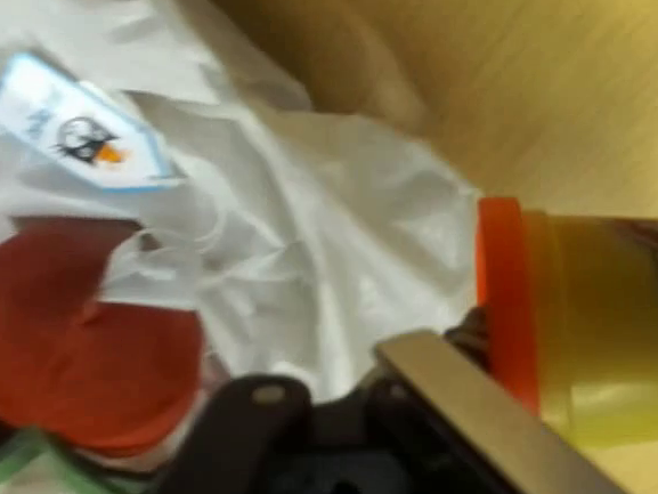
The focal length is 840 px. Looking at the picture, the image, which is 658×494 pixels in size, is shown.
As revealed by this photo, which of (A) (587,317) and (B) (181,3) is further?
(B) (181,3)

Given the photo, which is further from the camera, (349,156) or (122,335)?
(122,335)

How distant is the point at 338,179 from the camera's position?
0.234 metres

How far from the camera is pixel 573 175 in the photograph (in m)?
0.276

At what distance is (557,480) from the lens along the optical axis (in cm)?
9.0

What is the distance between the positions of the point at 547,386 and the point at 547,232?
2.5cm

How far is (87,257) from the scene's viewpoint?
30.0 cm

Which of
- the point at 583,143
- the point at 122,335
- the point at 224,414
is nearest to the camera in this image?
the point at 224,414

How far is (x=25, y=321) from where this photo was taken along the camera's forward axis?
30.0 centimetres

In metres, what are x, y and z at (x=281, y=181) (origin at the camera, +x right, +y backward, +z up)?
(-0.013, -0.238, 0.018)

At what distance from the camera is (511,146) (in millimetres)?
278

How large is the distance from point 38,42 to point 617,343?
0.192 metres

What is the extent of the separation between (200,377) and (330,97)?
0.345ft

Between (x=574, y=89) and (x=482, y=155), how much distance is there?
0.135ft

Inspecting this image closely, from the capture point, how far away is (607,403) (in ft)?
0.407

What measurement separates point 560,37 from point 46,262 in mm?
184

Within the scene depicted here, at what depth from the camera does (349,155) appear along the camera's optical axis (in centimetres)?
23.9

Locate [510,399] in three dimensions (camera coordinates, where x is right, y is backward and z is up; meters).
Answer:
(0.023, -0.105, -0.020)

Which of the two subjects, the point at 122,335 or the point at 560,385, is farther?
the point at 122,335

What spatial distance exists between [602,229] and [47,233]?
0.215 m

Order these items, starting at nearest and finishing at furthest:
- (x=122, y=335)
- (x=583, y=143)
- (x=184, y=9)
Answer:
(x=184, y=9), (x=583, y=143), (x=122, y=335)

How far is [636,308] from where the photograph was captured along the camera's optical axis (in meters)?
0.124

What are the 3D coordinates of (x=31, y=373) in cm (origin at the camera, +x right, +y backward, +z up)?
(-9.5, -30.1, -4.1)
